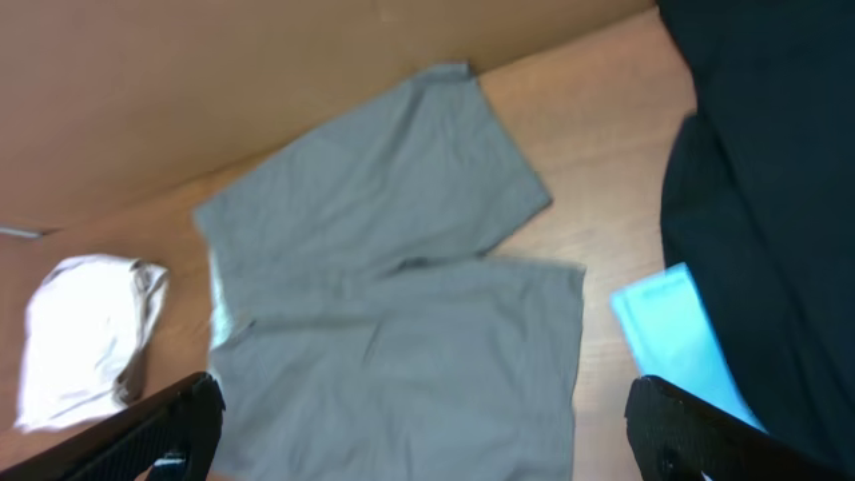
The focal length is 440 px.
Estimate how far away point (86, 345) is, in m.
0.706
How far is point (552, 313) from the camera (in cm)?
49.4
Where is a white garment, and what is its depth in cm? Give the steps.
Position in the image: (96, 302)
Opposite edges: (84, 419), (101, 256)
Size in the image = sqrt((101 - 84)**2 + (419 - 256)**2) = 164 px
Physical size ~ 26.0 cm
Distance from the camera = focal length * physical size / size in the image = 440 * 26.0 / 164 = 69.8 cm
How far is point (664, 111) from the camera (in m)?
0.504
